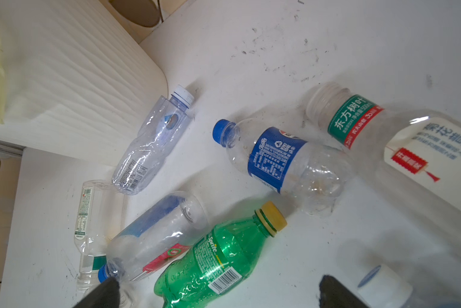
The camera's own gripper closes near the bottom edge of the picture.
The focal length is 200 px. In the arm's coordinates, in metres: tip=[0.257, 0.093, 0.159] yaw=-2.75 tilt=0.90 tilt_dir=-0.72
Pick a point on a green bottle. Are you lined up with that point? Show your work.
Green bottle: at (220, 261)
Going straight down, the gripper lands at: (286, 265)
Gap right in the picture: about -0.051 m
Gap up in the picture: about 0.004 m
Picture right, in the arm's axes = (cos(yaw), sin(yaw)) = (cos(-2.75), sin(-2.75)) = (-0.924, -0.382)
Picture up, in the arm's axes = (-sin(yaw), cos(yaw)) = (0.382, -0.924)
Move = gap right * picture right + gap up * picture up = -0.051 * (-0.924, -0.382) + 0.004 * (0.382, -0.924) = (0.049, 0.016) m
Goal = tip + move = (0.257, 0.093) + (0.049, 0.016) = (0.306, 0.109) m
Distance to move = sqrt(0.049^2 + 0.016^2) = 0.052 m
Lined up (within 0.02 m)? 0.052 >= 0.02, so no
